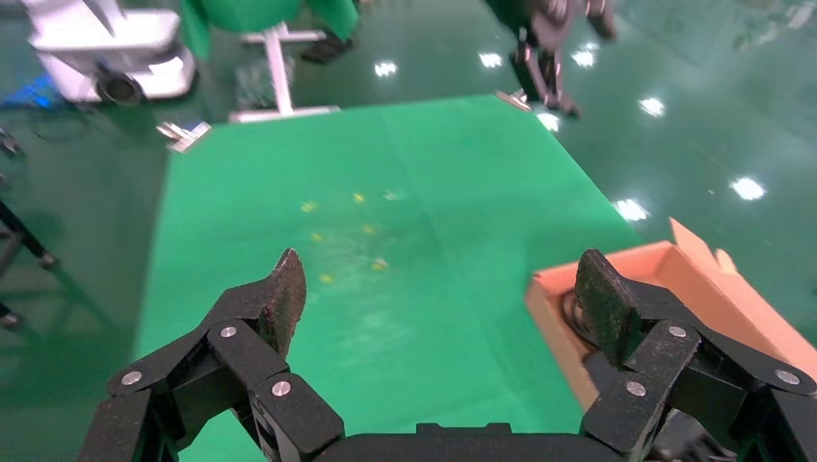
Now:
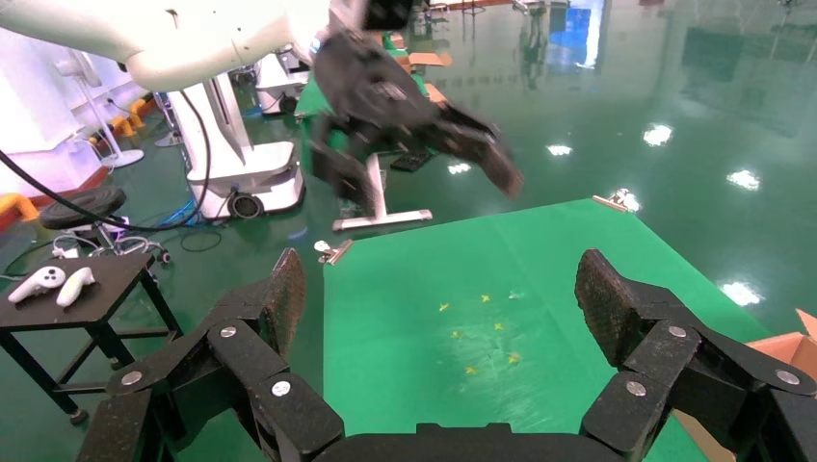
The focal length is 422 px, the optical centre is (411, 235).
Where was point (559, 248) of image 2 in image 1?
[451, 147]
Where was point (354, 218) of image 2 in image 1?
[253, 111]
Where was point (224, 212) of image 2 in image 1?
[93, 95]
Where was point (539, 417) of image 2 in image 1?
[395, 329]
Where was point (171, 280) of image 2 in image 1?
[22, 174]
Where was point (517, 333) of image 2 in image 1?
[388, 238]
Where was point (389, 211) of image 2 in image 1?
[295, 105]
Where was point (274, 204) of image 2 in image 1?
[155, 89]
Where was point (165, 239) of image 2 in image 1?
[9, 122]
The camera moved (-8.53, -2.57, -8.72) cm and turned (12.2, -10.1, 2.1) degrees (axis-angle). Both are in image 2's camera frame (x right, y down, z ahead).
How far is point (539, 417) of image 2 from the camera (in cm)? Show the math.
Match in image 1: (395, 329)
Lens distortion: small
Without the rotation = (395, 329) rotated by (-12.2, 10.1, -2.1) degrees = (477, 430)
Shift in x = 477 - 539 = -62 px
Pixels from centre = 477 - 411 = 66 px
Depth = (focal length · move right - pixels from centre · move ahead) / shift = (422 · (-8.53) - 66 · (-8.72)) / (-62) = (-3599.66 - (-575.52)) / (-62) = -3024.14 / (-62) = 48.8 cm
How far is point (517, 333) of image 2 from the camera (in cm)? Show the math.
Match in image 1: (388, 238)
Lens distortion: small
Without the rotation = (388, 238) rotated by (-12.2, 10.1, -2.1) degrees = (465, 329)
Shift in x = 465 - 517 = -52 px
Pixels from centre = 465 - 411 = 54 px
Depth = (focal length · move right - pixels from centre · move ahead) / shift = (422 · (-8.53) - 54 · (-8.72)) / (-52) = (-3599.66 - (-470.88)) / (-52) = -3128.78 / (-52) = 60.2 cm
